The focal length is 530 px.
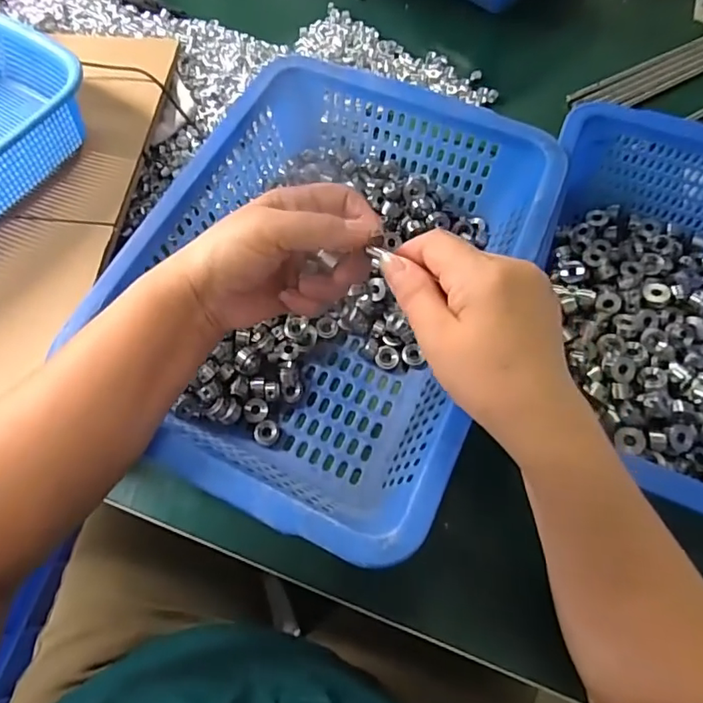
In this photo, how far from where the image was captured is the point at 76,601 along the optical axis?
0.530 meters

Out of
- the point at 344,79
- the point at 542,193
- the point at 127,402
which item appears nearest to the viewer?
the point at 127,402

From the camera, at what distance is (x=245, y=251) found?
0.944 ft

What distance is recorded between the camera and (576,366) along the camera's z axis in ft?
1.373

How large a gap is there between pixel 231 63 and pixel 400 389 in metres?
0.411

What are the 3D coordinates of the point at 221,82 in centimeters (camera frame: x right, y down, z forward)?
(-14.3, -29.5, 54.4)

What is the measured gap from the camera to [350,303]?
0.460 m

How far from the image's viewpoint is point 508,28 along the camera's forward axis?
0.633 meters

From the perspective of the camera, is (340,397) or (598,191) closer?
(340,397)

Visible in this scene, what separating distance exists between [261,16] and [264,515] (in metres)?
0.866

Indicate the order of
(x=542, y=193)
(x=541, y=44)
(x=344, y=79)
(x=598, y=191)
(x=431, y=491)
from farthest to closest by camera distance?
(x=541, y=44), (x=598, y=191), (x=344, y=79), (x=542, y=193), (x=431, y=491)

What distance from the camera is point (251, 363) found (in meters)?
0.435

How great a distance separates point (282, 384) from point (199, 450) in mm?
123

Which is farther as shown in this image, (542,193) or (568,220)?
(568,220)

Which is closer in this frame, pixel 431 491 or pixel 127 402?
pixel 127 402

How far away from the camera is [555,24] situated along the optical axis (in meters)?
0.632

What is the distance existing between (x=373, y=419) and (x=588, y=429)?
0.614 ft

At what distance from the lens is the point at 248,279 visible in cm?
29.7

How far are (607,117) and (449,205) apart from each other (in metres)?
0.149

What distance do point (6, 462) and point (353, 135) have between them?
0.382m

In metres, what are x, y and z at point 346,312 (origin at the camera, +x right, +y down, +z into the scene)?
(-0.006, -0.036, 0.462)

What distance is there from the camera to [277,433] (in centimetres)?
43.6

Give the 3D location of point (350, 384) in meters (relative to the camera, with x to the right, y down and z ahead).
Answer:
(-0.002, 0.025, 0.460)
